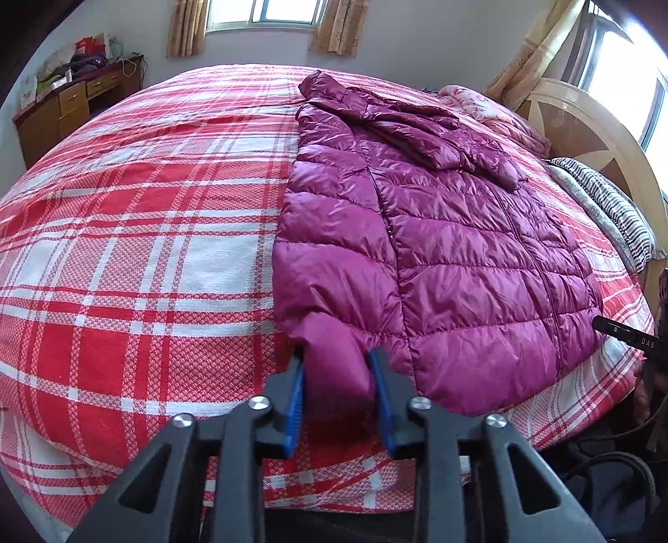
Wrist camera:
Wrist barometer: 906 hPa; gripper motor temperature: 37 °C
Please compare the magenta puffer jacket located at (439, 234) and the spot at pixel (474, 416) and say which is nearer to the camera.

the spot at pixel (474, 416)

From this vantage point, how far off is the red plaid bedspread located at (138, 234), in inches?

5.2 in

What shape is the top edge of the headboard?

Curved, like an arch

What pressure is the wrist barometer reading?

906 hPa

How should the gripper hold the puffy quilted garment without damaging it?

Pinch a fold of the fabric gently and lift slowly so the thin shell doesn't snag or tear.

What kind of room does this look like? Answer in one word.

Bedroom

